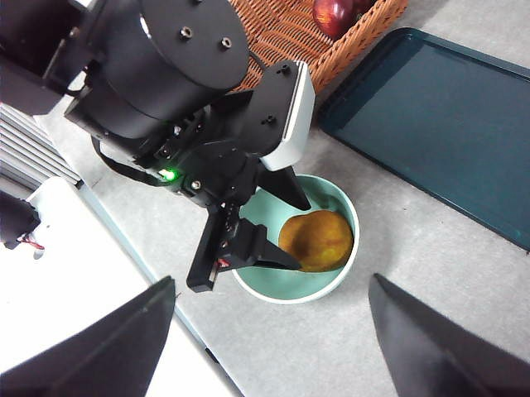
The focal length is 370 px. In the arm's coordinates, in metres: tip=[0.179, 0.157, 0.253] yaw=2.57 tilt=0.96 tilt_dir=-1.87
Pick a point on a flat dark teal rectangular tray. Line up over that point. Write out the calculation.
Flat dark teal rectangular tray: pixel (440, 116)
Going straight down, the gripper lands at: (370, 367)
Offset right in the image ≈ 0.101 m
Offset up in the image ≈ 0.230 m
Image right, in the arm's axes = (cos(yaw), sin(yaw)) = (cos(2.57), sin(2.57)) = (-0.841, 0.541)
Image up, in the arm's axes = (-sin(yaw), cos(yaw)) = (-0.541, -0.841)
Move = offset right × image right + offset up × image up = 0.101 × (-0.841, 0.541) + 0.230 × (-0.541, -0.841) = (-0.209, -0.139) m
Goal = tip + move = (0.179, 0.157) + (-0.209, -0.139) = (-0.030, 0.018) m
Length of the move = √((-0.209)² + (-0.139)²) = 0.251 m
Lined up to begin with (within 0.02 m)? 0.251 ≥ 0.02, so no
